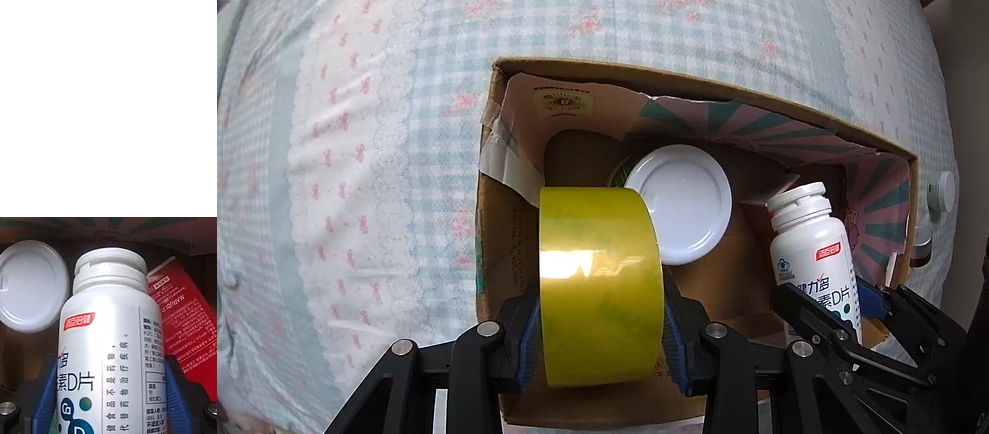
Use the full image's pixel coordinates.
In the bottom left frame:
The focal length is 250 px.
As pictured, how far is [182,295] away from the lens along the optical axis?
0.152m

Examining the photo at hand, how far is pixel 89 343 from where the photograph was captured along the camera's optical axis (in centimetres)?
9.4

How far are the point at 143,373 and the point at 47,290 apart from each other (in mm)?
102

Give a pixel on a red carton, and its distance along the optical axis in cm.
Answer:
[197,334], 15.1 cm

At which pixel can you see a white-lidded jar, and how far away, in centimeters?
[29,291], 17.0 centimeters

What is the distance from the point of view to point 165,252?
185 mm

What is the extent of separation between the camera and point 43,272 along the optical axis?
166 millimetres

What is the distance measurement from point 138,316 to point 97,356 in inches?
0.92

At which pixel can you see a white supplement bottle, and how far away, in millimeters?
(113, 366), 90 millimeters

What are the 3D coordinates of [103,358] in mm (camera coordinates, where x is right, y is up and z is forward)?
(-2, -12, 91)

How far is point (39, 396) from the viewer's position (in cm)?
8.6

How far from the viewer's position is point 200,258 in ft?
0.582

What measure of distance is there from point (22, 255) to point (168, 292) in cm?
10.8

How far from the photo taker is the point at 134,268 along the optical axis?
115 mm

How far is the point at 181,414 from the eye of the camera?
84 mm

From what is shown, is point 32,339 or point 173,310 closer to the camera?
point 173,310

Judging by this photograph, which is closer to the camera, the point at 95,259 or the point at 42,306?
the point at 95,259

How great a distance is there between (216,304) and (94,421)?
13.8 centimetres

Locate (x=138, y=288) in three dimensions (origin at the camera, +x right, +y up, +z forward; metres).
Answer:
(0.014, 0.017, 0.115)

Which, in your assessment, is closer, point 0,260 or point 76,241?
point 0,260
